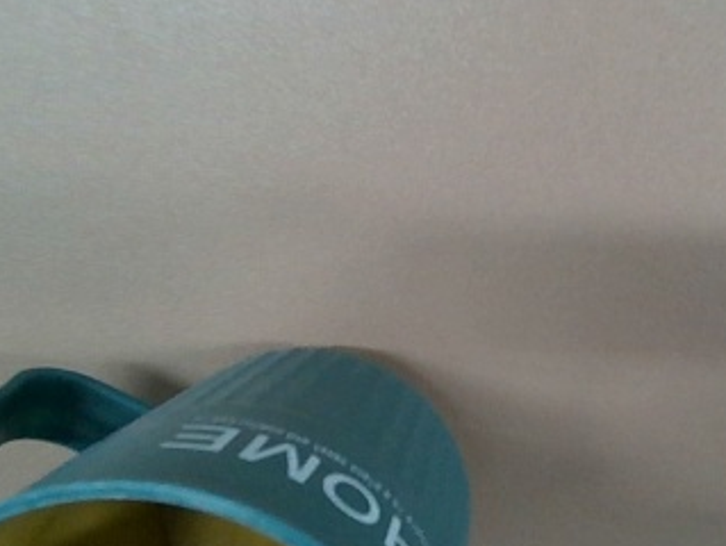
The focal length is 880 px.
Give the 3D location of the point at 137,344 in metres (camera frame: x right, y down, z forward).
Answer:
(-0.054, 0.018, 0.225)

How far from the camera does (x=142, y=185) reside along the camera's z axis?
0.217 metres

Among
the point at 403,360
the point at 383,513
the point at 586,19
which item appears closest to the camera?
the point at 383,513

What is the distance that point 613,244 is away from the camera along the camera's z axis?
203 mm

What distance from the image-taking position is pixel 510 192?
204 millimetres

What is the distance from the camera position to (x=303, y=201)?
21.2 centimetres

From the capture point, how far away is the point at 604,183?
200mm

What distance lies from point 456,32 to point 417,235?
4.7 centimetres

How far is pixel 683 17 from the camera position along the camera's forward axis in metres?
0.191

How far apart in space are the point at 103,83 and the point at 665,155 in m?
0.130

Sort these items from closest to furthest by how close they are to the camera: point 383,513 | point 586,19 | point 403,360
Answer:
point 383,513, point 586,19, point 403,360

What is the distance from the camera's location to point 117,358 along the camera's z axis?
0.227m

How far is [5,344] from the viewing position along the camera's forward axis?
0.755ft

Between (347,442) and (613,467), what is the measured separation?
0.292 ft

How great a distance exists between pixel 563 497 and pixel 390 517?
90 millimetres

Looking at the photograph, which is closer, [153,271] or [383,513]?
[383,513]

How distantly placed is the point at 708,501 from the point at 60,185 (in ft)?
0.576

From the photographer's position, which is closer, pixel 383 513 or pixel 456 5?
pixel 383 513

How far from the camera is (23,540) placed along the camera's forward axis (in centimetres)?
16.9

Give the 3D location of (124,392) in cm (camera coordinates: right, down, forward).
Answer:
(-5.6, 2.9, 22.2)

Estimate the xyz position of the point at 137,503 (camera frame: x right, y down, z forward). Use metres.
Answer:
(-0.051, 0.054, 0.212)

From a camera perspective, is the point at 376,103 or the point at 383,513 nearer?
the point at 383,513
